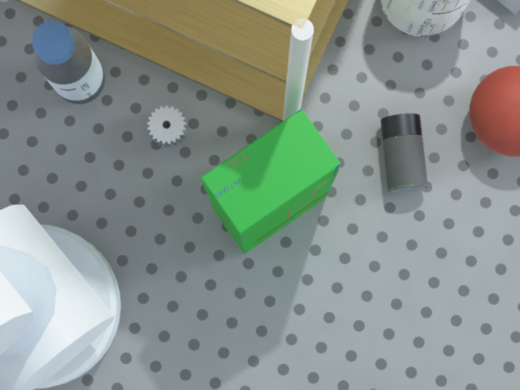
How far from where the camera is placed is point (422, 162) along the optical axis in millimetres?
875

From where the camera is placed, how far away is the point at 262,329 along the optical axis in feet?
2.902

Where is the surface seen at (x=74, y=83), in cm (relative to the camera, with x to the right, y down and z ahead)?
(-14.6, -8.8, 84.0)

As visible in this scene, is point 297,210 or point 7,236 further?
point 297,210

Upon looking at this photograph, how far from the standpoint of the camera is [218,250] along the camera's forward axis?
0.893 metres

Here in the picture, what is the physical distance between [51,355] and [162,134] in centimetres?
22.8

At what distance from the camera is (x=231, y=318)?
88.6 centimetres

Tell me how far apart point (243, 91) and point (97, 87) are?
122 millimetres

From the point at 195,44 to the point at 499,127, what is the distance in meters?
0.263

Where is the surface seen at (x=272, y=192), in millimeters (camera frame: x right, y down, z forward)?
(8, -1, 716)

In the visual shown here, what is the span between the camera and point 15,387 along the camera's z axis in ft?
2.443

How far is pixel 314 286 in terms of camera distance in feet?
2.917

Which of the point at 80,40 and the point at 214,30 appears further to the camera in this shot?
the point at 80,40

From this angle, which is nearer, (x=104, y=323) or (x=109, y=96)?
(x=104, y=323)

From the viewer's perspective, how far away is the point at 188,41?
0.910 meters

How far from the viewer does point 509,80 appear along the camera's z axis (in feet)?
2.778

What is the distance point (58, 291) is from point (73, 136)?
0.190m
